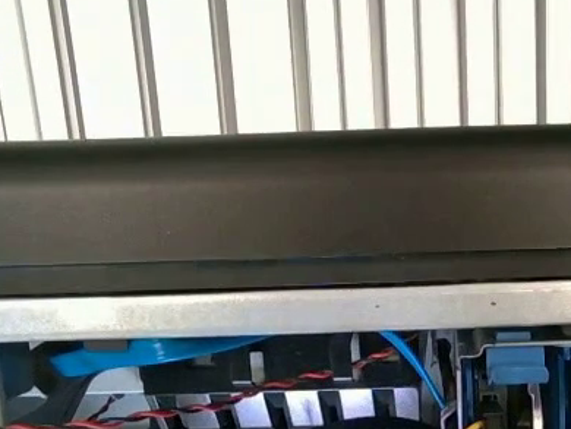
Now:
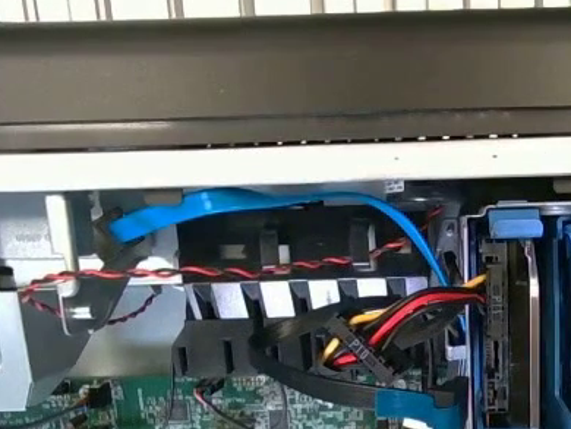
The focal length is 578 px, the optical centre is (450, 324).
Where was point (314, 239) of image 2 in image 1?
[290, 348]
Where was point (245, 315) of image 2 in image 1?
[216, 426]
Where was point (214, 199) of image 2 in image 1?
[166, 347]
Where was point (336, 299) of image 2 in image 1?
[316, 410]
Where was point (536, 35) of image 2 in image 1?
[543, 164]
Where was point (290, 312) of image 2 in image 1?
[267, 423]
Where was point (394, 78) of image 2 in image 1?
[374, 215]
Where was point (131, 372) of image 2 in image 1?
out of view
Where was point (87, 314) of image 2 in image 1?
out of view
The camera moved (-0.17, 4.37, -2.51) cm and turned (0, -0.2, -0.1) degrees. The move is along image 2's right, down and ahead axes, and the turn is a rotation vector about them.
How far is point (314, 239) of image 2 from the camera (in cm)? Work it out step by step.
Same point in image 1: (290, 348)
Lens distortion: small
Corrected for the turn = (290, 348) rotated by (0, 0.2, 0.1) degrees = (292, 348)
Shift in y = 348 - 239 = 109 px
Pixels from centre = 348 - 324 = 24 px
Depth = (focal length * move down - pixels from centre * move ahead) / shift = (578 * 4.37 - 24 * (-2.51)) / 109 = (2525.86 - (-60.24)) / 109 = 2586.1 / 109 = 23.7 cm
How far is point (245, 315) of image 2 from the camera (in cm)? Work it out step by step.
Same point in image 1: (216, 426)
Lens distortion: small
Corrected for the turn = (216, 426) rotated by (0, 0.2, 0.1) degrees = (218, 425)
Shift in y = 425 - 315 = 110 px
Pixels from centre = 425 - 324 = 101 px
Depth = (focal length * move down - pixels from centre * move ahead) / shift = (578 * 4.37 - 101 * (-2.51)) / 110 = (2525.86 - (-253.51)) / 110 = 2779.37 / 110 = 25.3 cm
